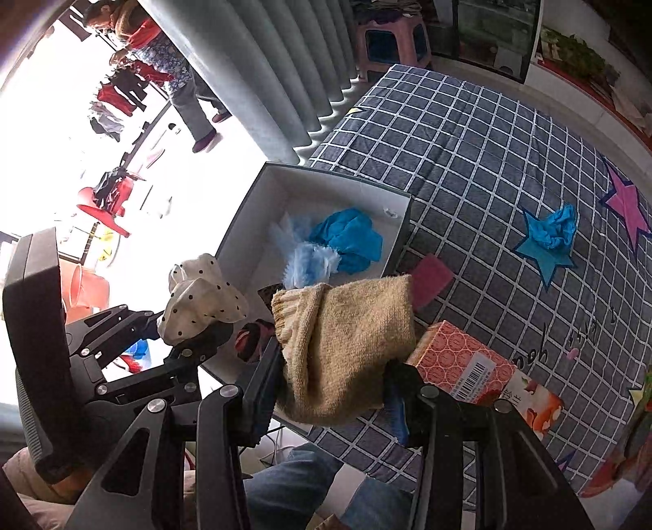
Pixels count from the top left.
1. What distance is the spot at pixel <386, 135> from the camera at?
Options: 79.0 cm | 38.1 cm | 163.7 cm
38.1 cm
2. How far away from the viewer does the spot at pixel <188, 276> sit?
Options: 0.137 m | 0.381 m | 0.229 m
0.137 m
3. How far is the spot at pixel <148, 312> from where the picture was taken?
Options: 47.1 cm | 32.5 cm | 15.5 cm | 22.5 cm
15.5 cm
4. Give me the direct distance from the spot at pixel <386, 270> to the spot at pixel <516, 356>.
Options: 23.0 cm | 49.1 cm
23.0 cm
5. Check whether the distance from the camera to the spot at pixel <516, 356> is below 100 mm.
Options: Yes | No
No
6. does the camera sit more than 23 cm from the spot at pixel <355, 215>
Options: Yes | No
Yes
